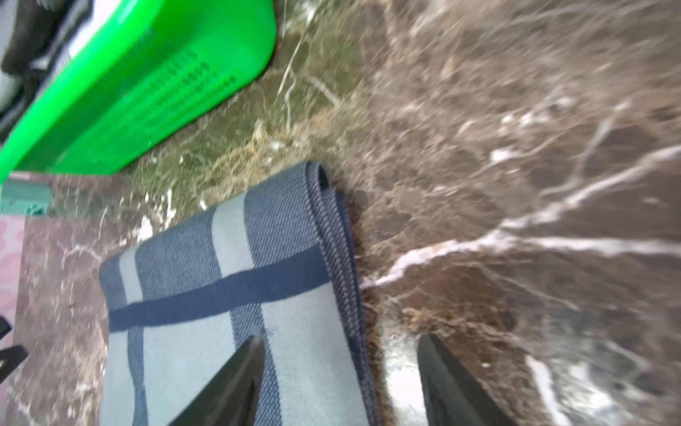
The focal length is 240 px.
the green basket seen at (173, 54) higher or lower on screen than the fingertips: Higher.
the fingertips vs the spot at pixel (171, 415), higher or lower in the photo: Higher.
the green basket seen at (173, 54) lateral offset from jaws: Left 4.2 inches.
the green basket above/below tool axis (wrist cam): Up 4.1 inches.
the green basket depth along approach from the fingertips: 4.5 inches.
